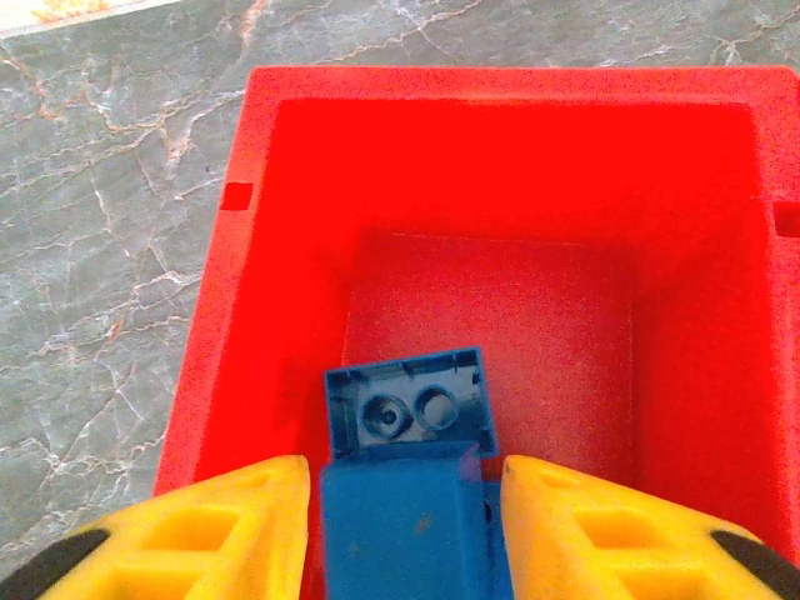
### Suppose the image is cut in two down the middle and only the left piece is saved. Is the part of the red tray at (590, 225) in the saved piece?
[A] no
[B] yes
A

### Viewed in portrait after an anticlockwise quarter-turn, does the red tray at (590, 225) lie toward the bottom or top?
[A] bottom
[B] top
B

